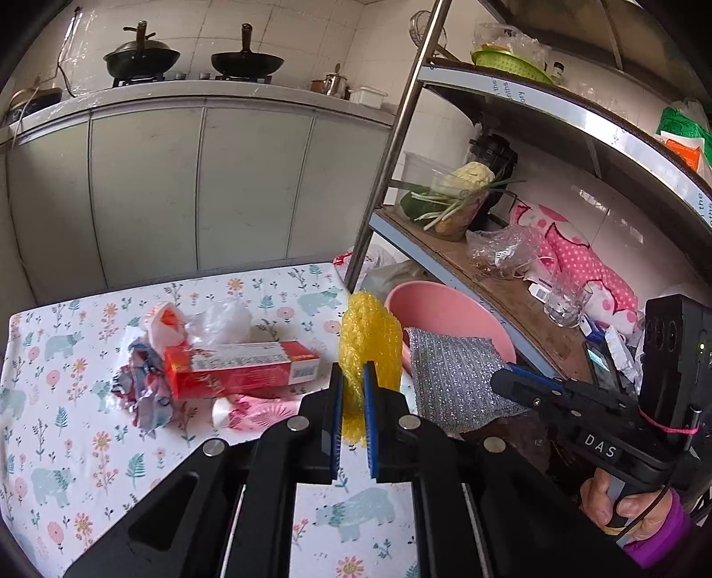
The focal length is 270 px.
Determine whether point <361, 407> is located at a distance greater than 70 millimeters from the camera.
Yes
Which is closer to where the photo was taken from, the metal shelf rack @ <512, 285> or point <127, 315>?
Point <127, 315>
From the camera's point of view, which is nearer: point <234, 468> or point <291, 208>?
Point <234, 468>
Pick the farther one: point <406, 145> or point <438, 267>.
Point <406, 145>
